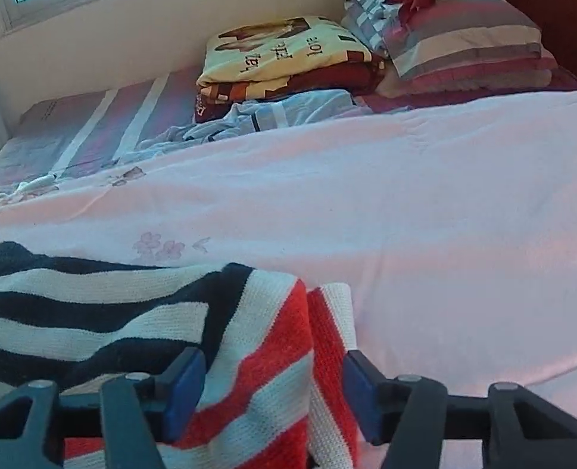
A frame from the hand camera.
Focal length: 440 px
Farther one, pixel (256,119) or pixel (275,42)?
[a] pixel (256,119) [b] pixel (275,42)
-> [b] pixel (275,42)
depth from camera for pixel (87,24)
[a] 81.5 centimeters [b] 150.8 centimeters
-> [b] 150.8 centimeters
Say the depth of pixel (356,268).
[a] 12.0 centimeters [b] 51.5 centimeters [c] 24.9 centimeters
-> [c] 24.9 centimeters
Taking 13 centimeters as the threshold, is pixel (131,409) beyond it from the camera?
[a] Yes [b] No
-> [b] No
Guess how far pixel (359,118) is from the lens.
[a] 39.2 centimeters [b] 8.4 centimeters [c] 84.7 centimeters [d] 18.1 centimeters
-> [a] 39.2 centimeters
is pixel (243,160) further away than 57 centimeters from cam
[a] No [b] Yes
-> [a] No
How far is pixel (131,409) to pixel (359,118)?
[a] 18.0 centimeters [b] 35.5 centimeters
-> [b] 35.5 centimeters
